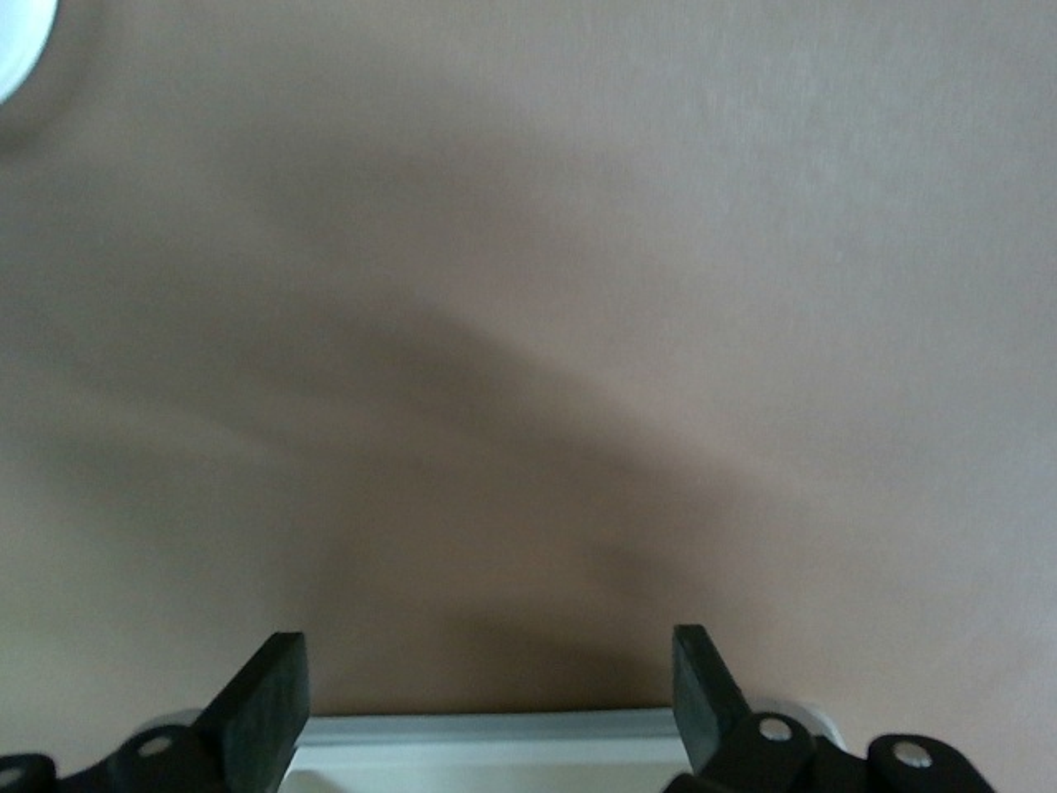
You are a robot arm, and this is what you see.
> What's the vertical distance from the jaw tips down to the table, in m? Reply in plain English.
The fingertips are 0.112m off the table.
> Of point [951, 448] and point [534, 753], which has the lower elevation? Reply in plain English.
The one that's lower is point [951, 448].
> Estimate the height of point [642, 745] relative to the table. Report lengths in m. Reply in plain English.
Relative to the table, the height of point [642, 745] is 0.019m.
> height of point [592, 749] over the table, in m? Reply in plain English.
Point [592, 749] is 0.021m above the table.
